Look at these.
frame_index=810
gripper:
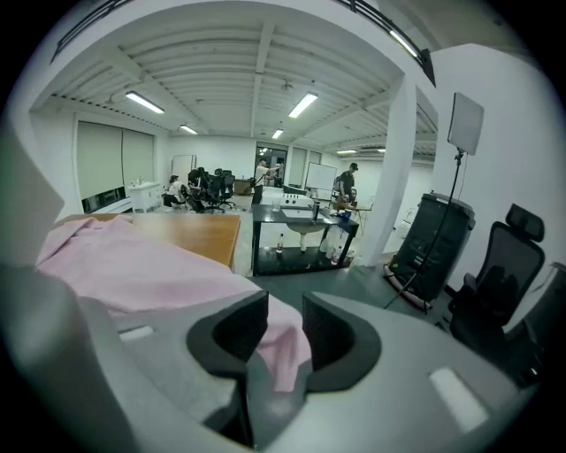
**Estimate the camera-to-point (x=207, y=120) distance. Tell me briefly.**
Its depth is about 3.41 m.

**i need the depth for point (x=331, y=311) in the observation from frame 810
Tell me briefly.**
It's roughly 0.07 m from the lens.

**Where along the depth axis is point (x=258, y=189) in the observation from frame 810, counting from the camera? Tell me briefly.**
Roughly 3.48 m from the viewpoint.

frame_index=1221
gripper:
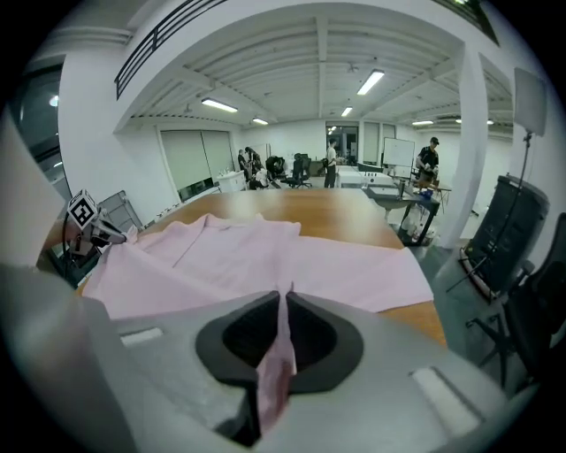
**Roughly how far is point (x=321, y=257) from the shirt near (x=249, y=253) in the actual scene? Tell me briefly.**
My estimate is 0.15 m.

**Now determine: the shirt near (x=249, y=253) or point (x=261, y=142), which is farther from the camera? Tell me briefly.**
Point (x=261, y=142) is deeper.

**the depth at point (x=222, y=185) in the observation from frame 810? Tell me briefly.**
About 3.32 m from the camera.

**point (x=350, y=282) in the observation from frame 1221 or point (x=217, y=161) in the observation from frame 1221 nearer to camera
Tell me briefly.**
The nearer one is point (x=350, y=282) in the observation from frame 1221.

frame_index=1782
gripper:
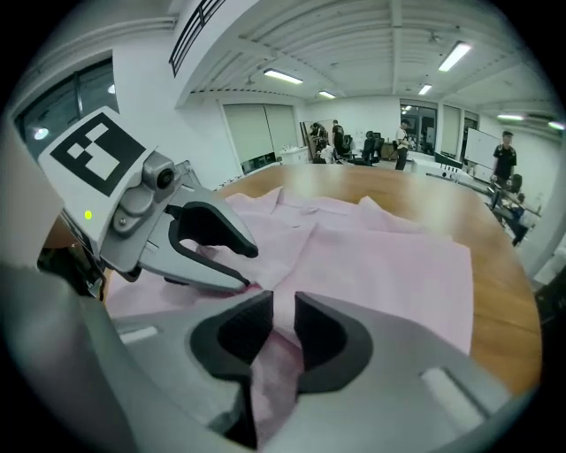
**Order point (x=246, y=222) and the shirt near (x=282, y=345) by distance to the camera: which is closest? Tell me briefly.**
That's the shirt near (x=282, y=345).

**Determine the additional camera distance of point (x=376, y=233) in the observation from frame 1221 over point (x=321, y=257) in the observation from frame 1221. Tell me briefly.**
I'd say 0.05 m.

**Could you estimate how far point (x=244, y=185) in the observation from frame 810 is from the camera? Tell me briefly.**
5.44 m or so.

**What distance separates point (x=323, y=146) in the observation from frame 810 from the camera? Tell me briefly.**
Looks like 5.10 m.

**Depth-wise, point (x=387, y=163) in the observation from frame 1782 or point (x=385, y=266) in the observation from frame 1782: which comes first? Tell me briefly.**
The closer one is point (x=385, y=266) in the observation from frame 1782.

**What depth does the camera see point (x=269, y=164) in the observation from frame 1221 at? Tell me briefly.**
Roughly 5.30 m.

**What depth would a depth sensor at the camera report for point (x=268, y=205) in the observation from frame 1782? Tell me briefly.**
0.31 m from the camera.

